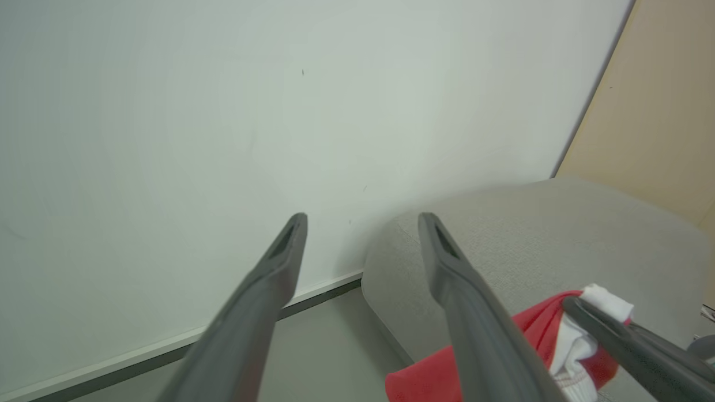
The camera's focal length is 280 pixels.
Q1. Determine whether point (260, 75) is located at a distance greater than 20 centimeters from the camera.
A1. Yep

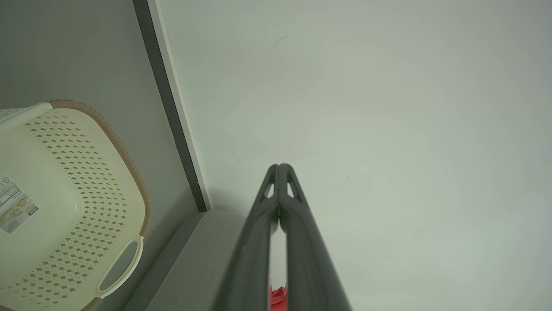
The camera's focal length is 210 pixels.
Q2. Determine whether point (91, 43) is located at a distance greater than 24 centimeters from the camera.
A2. Yep

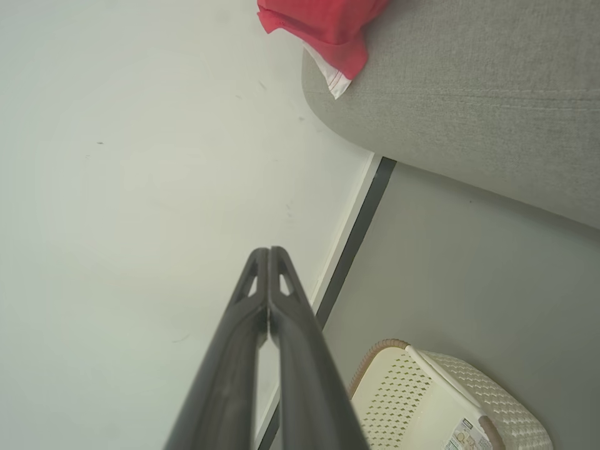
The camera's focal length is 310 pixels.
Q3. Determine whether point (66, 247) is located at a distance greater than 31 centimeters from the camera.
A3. Yep

